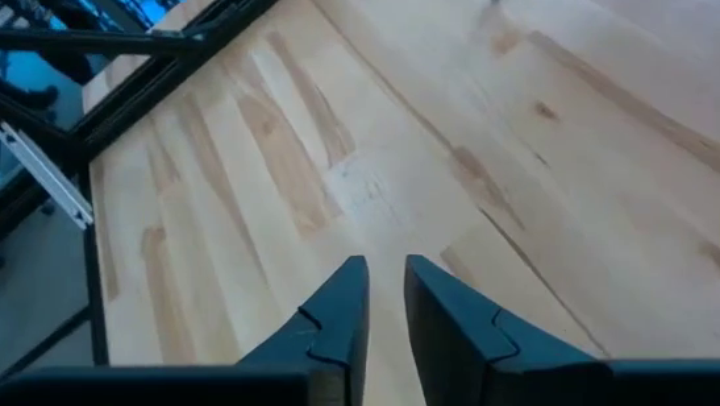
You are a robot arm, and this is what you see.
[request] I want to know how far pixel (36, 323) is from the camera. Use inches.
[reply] 74.2 inches
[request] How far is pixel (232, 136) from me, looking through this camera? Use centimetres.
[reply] 47.2 centimetres
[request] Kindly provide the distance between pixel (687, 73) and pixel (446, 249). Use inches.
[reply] 7.9 inches
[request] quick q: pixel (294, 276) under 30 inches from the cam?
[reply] yes
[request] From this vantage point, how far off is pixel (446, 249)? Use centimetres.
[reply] 31.1 centimetres
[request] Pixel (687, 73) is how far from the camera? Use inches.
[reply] 11.4 inches
